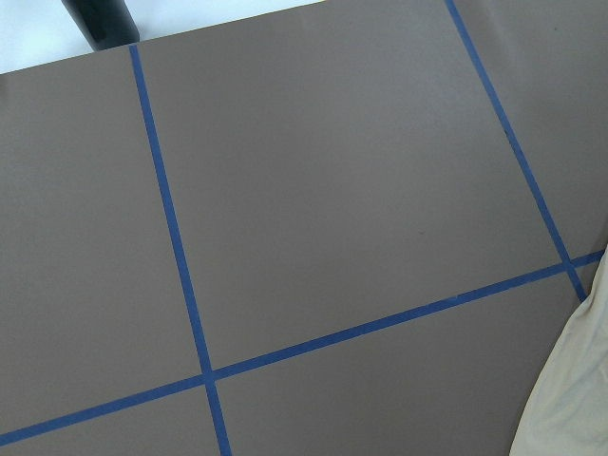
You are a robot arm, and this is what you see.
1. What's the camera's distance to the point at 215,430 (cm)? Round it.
The point at 215,430 sits about 43 cm away.
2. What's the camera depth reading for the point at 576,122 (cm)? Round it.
Somewhere near 53 cm.
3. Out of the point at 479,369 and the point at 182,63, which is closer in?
Looks like the point at 479,369.
